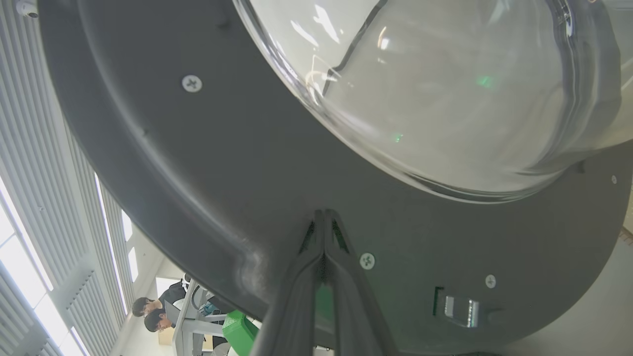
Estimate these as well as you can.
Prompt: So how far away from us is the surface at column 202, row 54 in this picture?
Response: Approx. 3.6 inches.

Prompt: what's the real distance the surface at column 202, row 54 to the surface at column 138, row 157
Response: Approx. 1.8 inches.

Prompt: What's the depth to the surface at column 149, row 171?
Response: Approx. 3.2 inches.

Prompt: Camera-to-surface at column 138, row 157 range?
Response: Approx. 3.2 inches.

